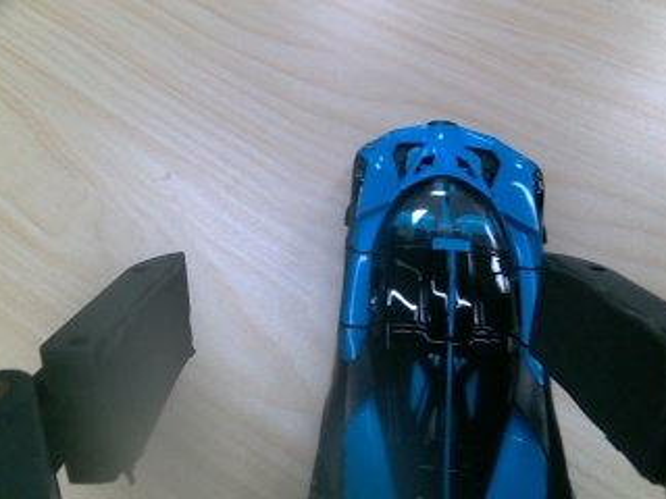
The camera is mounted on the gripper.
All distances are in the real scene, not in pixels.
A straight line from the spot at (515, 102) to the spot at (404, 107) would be 4.8 cm long.
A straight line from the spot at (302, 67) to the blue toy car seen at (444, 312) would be 14.6 cm long.
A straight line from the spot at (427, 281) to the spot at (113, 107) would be 17.0 cm long.
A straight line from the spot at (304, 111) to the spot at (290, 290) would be 8.5 cm long.
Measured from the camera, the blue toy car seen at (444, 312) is 12.1 cm away.
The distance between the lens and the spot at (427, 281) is 13.7 cm.
